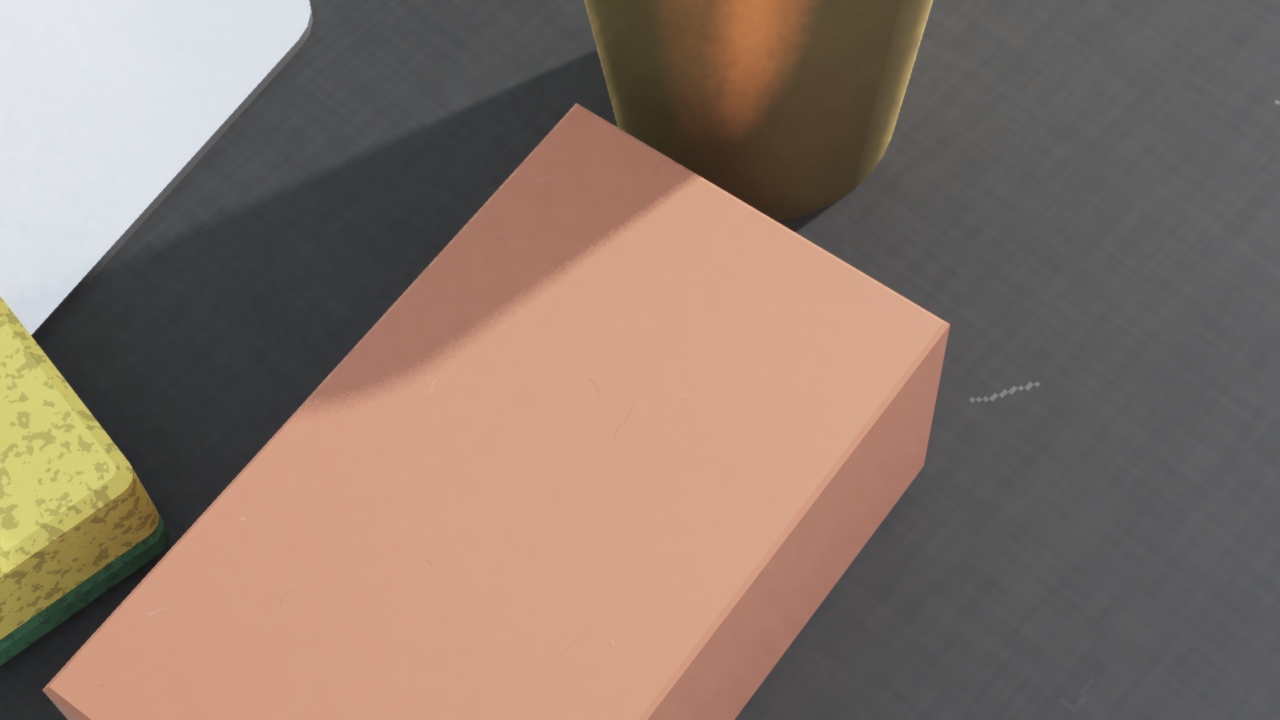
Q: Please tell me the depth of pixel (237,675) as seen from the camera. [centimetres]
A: 27.1 cm
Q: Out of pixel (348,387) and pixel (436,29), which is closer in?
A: pixel (348,387)
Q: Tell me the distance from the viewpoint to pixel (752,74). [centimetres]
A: 31.3 cm
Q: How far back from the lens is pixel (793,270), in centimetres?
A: 29.8 cm
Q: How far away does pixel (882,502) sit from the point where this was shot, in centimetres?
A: 32.1 cm
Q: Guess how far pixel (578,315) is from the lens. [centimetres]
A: 29.6 cm
